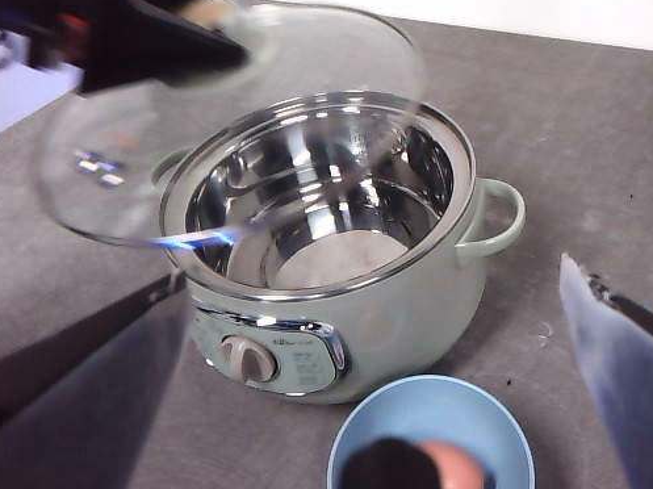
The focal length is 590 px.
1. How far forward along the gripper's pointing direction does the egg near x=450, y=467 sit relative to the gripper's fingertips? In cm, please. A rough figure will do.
17 centimetres
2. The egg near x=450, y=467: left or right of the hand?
right
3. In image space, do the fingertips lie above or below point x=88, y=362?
above
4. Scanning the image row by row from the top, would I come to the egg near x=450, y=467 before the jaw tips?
no
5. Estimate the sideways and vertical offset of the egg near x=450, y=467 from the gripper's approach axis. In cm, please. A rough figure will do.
4 centimetres right, then 24 centimetres down
